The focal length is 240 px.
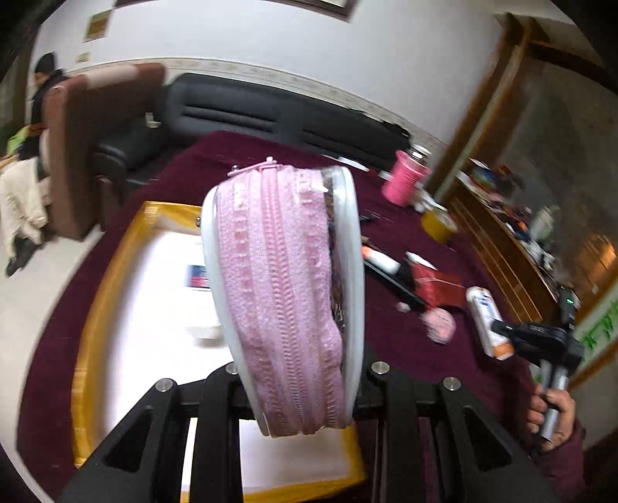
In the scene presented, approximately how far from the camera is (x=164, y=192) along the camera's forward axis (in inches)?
13.43

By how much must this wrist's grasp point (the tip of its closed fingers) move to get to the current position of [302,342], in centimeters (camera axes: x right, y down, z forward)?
(-0.1, -1.3, -6.9)

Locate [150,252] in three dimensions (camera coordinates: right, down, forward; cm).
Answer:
(-19.9, -1.0, 25.4)

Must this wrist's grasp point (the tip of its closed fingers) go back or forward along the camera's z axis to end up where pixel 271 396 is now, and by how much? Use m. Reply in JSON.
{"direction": "back", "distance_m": 0.065}

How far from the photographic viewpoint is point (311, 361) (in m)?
0.06

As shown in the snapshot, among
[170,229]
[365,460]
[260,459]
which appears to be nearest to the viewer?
[260,459]

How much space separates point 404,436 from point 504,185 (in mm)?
1701

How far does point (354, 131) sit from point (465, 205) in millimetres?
865

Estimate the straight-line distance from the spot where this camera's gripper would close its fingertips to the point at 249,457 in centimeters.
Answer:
14.4

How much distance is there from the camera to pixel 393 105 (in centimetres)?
142.7

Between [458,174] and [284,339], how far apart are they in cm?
174.3

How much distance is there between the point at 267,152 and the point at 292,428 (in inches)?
25.17

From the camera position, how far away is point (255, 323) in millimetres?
60

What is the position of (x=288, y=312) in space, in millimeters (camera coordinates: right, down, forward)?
(-5, 13, 60)

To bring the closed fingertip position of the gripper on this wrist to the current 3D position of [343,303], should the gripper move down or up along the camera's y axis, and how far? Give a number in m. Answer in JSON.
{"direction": "up", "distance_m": 0.023}

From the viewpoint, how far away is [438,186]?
1.62 meters

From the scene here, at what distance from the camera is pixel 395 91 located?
52.87 inches

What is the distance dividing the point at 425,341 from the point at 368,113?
170.2 centimetres

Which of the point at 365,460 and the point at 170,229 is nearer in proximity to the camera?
the point at 365,460

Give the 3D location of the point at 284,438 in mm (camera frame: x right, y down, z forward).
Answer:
(-21, 162, 170)

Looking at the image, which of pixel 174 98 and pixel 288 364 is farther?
pixel 174 98

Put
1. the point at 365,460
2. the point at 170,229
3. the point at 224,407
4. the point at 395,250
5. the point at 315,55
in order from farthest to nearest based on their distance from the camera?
the point at 315,55
the point at 395,250
the point at 170,229
the point at 365,460
the point at 224,407

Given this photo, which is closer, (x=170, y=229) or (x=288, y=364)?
(x=288, y=364)

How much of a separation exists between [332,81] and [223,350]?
68.56 inches

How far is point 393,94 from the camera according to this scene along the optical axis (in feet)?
4.48

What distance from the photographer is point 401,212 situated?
2.020ft

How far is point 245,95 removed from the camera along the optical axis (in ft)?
3.79
